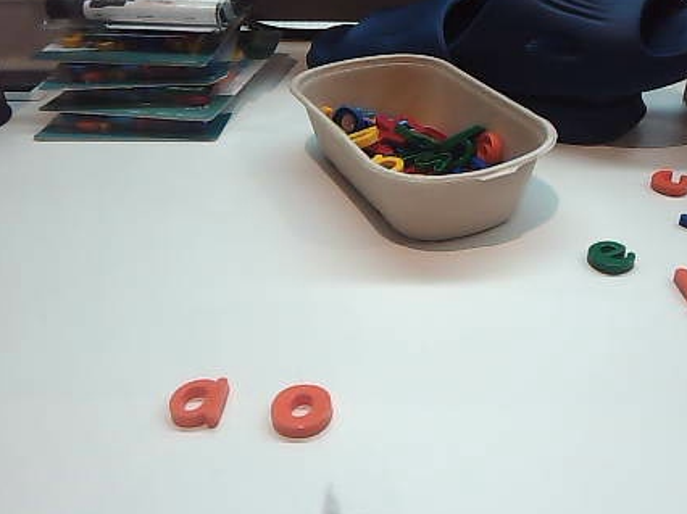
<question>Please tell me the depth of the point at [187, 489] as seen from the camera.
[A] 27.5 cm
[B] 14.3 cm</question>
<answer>A</answer>
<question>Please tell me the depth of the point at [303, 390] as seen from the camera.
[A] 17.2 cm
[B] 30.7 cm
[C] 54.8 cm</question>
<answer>B</answer>
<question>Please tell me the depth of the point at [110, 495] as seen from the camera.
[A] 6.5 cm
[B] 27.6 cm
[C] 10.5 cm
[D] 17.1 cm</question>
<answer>B</answer>
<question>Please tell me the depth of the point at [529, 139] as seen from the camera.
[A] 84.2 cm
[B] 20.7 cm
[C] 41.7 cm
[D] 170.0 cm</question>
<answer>C</answer>
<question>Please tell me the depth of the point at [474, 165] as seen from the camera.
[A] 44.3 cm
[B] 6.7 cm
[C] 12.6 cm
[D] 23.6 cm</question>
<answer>A</answer>
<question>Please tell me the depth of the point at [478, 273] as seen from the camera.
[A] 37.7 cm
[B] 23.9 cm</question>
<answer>A</answer>
